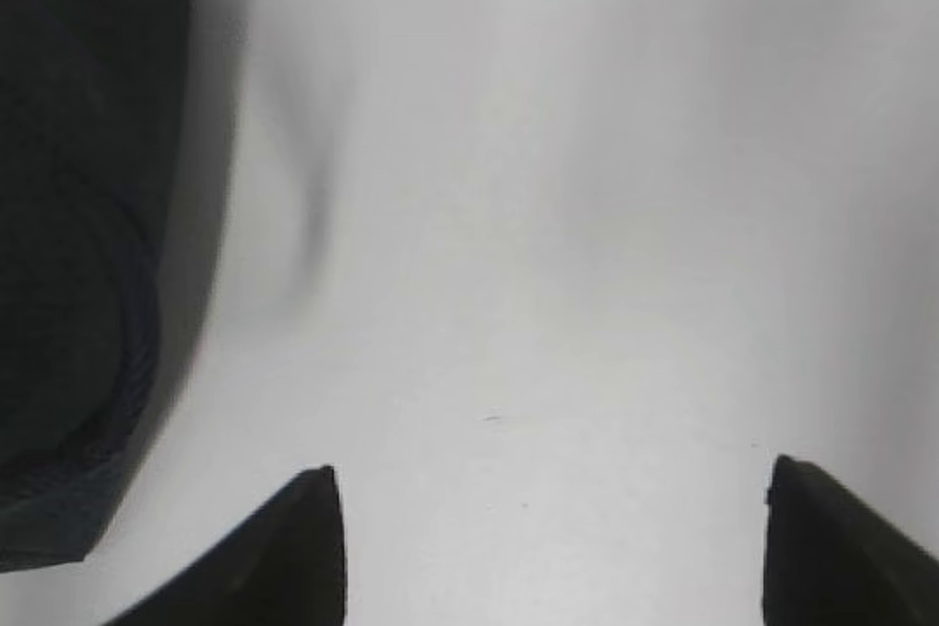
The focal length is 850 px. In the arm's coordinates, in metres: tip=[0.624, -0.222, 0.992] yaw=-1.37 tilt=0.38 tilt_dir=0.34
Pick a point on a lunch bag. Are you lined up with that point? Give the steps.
Lunch bag: at (70, 223)
Where the gripper would land: (572, 388)
Offset right in the image ≈ -0.156 m
Offset up in the image ≈ 0.058 m
Image right, in the arm's axes = (cos(yaw), sin(yaw)) = (cos(-1.37), sin(-1.37)) = (0.199, -0.980)
Image up, in the arm's axes = (-sin(yaw), cos(yaw)) = (0.980, 0.199)
Move = offset right · image right + offset up · image up = -0.156 · (0.199, -0.980) + 0.058 · (0.980, 0.199) = (0.026, 0.164) m
Target = tip + move = (0.624, -0.222) + (0.026, 0.164) = (0.650, -0.058) m
Length of the move = √(0.026² + 0.164²) = 0.166 m
Lined up (within 0.02 m)? 0.166 ≥ 0.02, so no
